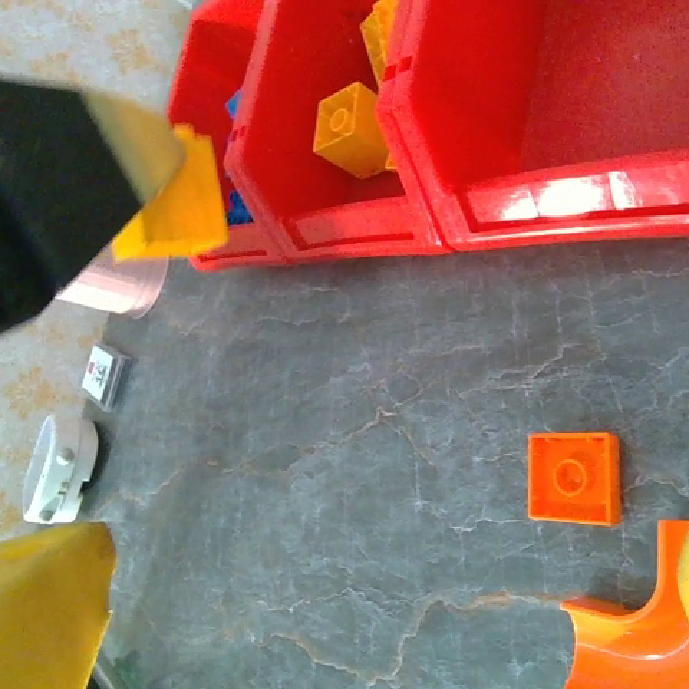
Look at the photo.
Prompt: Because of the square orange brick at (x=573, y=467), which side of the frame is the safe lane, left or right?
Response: left

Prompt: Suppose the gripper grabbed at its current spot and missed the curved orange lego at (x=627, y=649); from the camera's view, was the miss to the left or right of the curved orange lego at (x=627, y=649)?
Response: left

